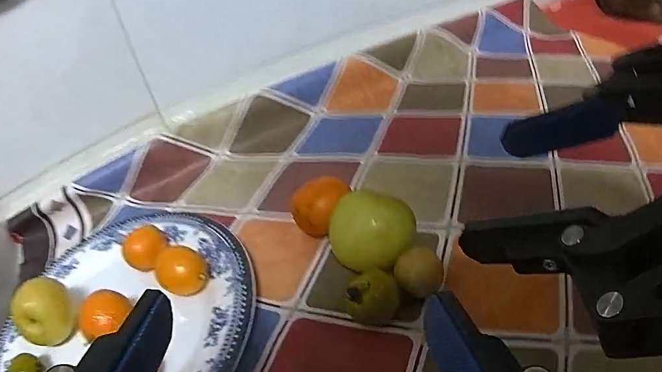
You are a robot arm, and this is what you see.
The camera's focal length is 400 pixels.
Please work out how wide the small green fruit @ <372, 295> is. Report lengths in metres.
Approximately 0.03 metres.

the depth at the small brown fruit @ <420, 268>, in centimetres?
Approximately 20 centimetres.

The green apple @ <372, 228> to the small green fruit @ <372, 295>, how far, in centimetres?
Approximately 4 centimetres.

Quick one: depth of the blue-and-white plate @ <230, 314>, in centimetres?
Approximately 22 centimetres.

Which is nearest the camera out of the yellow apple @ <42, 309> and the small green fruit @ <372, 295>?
The small green fruit.

